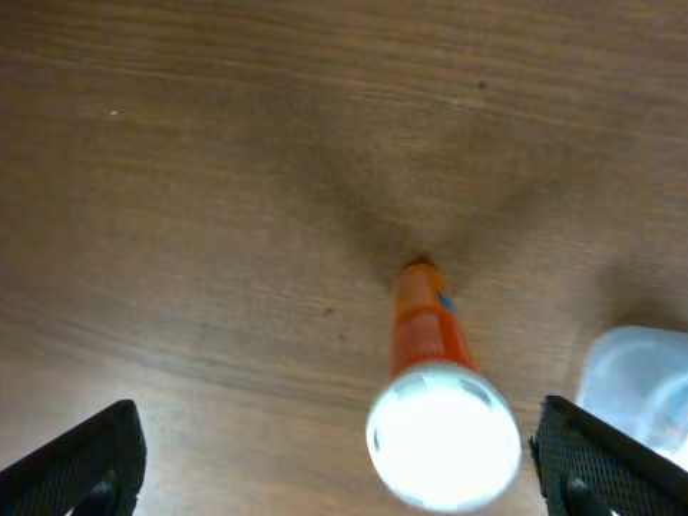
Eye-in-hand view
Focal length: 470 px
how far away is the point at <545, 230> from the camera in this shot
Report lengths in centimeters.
22.8
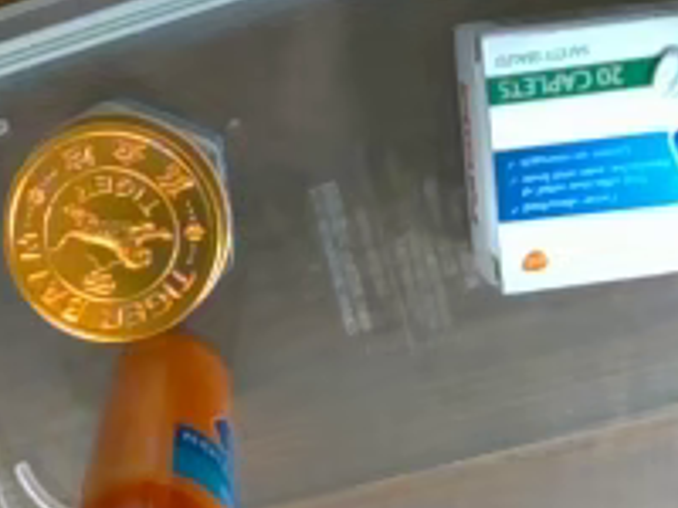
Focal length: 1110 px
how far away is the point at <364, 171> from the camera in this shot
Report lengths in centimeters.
24.7
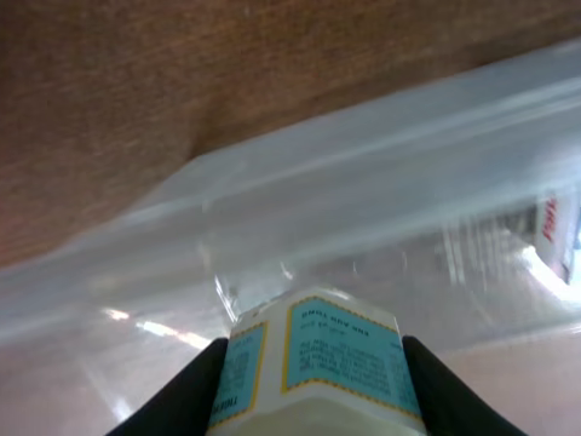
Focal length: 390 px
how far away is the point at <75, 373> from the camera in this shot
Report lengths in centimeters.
19.0
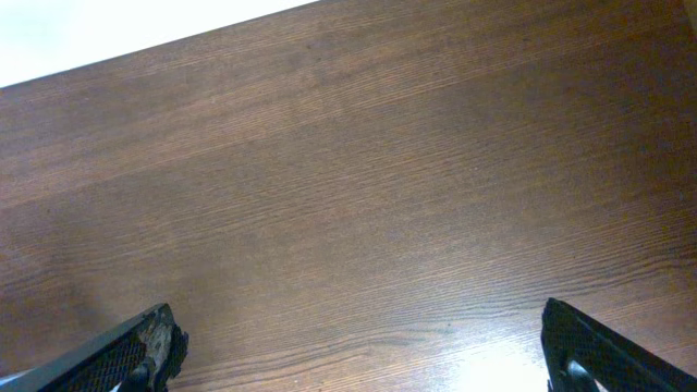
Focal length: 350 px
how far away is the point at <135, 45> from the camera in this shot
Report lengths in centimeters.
43.5
